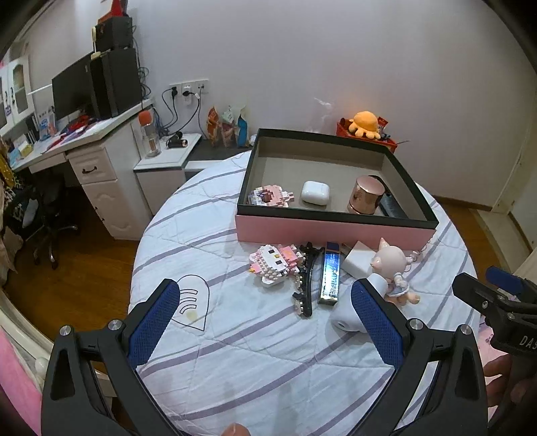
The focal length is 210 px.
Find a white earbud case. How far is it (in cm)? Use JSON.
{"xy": [314, 192], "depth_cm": 30.4}
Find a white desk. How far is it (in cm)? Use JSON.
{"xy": [97, 158], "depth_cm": 69.5}
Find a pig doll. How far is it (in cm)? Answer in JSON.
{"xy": [396, 268], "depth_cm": 18.4}
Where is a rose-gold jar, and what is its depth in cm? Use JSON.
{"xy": [366, 195], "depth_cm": 26.5}
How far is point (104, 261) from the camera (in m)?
1.04
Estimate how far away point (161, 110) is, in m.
1.05
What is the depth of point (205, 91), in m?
1.00
